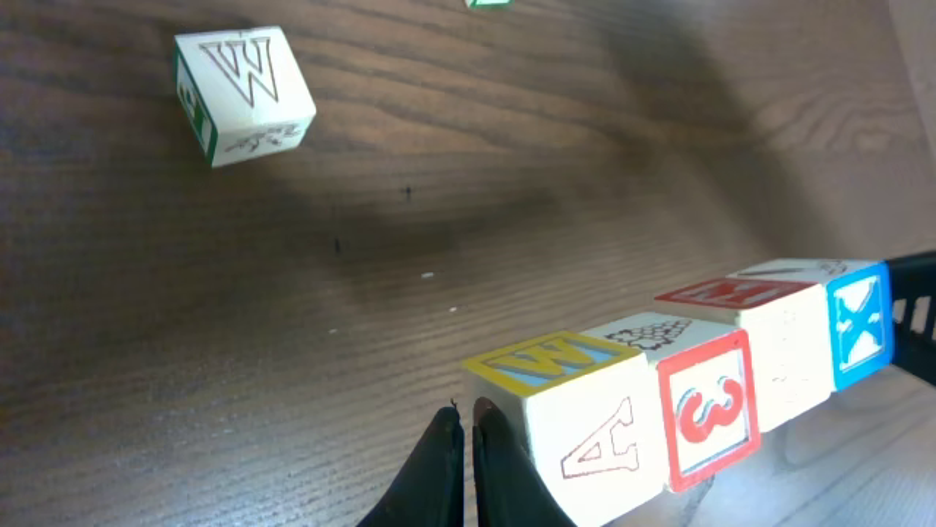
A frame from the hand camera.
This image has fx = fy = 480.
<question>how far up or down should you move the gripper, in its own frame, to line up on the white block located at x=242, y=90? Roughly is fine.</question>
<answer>Up: 6 centimetres</answer>
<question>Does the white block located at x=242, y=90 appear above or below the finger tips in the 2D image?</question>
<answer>Above</answer>
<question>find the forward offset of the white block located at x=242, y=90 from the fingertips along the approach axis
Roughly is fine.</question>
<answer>About 7 centimetres</answer>
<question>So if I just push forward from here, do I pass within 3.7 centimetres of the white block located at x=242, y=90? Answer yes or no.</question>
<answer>No</answer>
